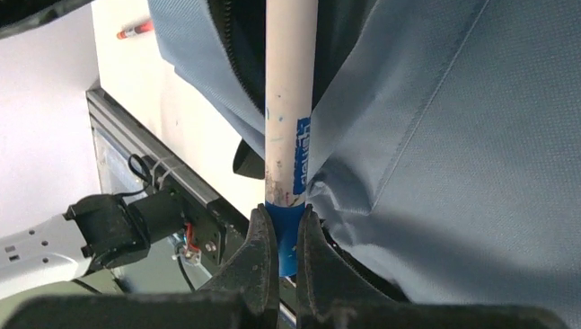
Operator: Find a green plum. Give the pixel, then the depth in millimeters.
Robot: Not in view
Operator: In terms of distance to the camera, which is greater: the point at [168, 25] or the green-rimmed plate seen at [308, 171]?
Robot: No green-rimmed plate visible
